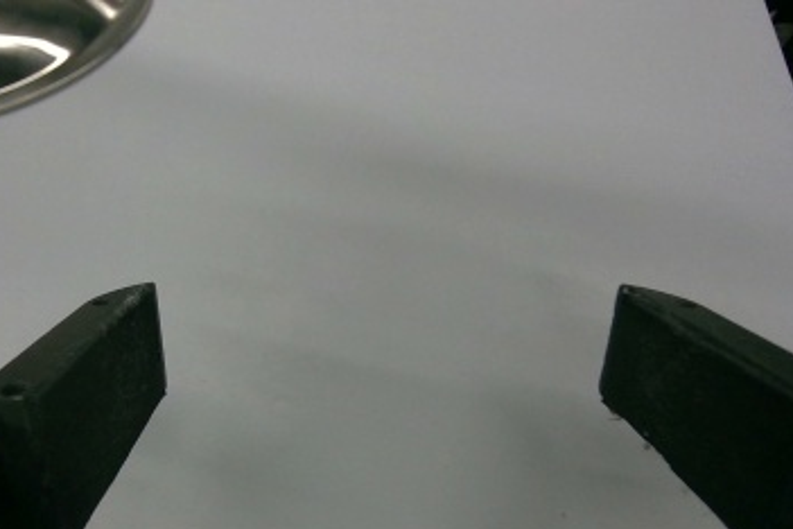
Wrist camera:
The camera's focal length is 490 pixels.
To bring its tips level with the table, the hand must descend 1.6 cm.
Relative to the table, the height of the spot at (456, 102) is 0.0 cm.
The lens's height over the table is 11.7 cm.
